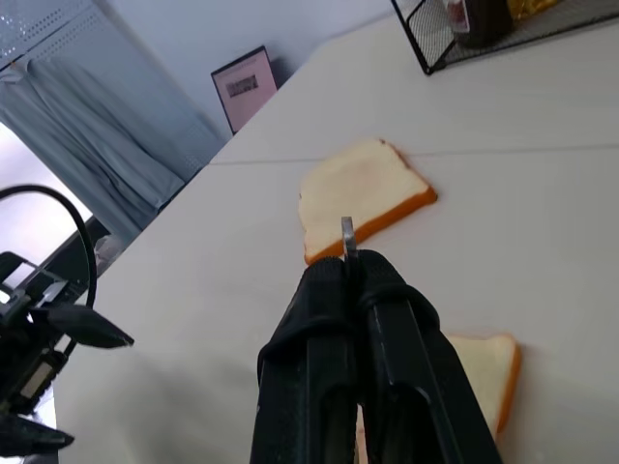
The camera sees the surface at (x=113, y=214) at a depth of 1.482 m.
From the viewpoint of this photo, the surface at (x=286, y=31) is 0.935 m away.
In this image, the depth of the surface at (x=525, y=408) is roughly 0.162 m.
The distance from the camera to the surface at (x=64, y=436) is 0.178 m.
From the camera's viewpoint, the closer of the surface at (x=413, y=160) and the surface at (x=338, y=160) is the surface at (x=413, y=160).
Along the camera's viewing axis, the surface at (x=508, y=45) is 0.377 m out.
